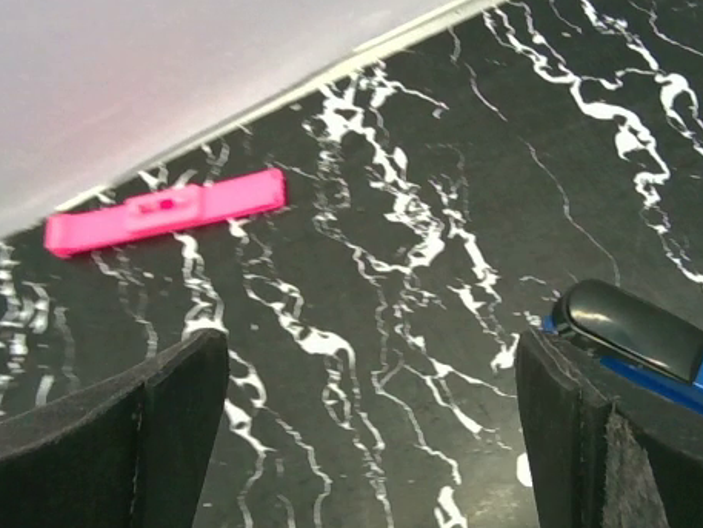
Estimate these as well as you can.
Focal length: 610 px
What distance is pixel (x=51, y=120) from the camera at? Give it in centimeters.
40.6
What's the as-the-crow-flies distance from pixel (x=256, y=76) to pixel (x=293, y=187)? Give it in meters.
0.091
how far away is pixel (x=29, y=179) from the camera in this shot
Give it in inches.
17.0
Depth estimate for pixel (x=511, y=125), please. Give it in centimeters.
37.4
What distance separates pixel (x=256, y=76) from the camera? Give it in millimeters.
429
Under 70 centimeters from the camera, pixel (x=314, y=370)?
Yes.
